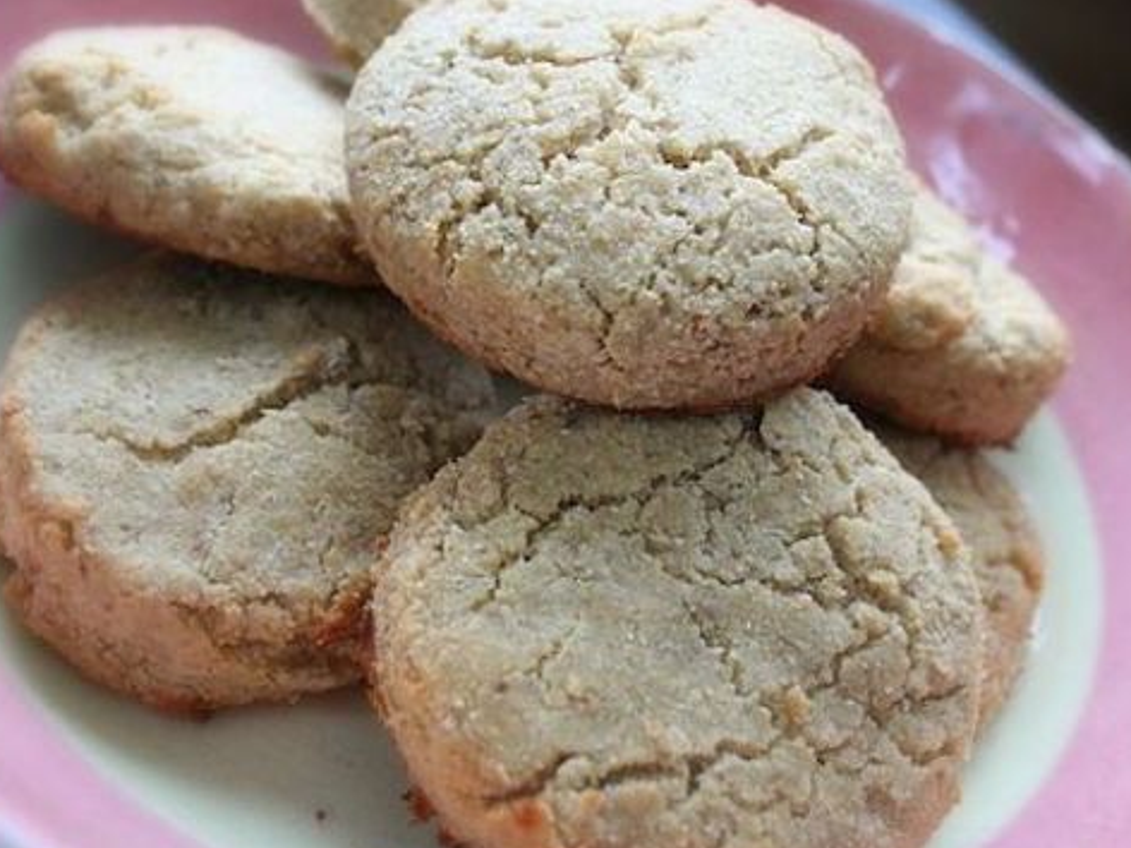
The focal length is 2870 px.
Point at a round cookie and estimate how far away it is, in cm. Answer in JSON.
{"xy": [626, 185], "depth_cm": 31.3}
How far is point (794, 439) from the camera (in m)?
0.324
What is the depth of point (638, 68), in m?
0.327
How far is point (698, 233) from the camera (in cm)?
31.1
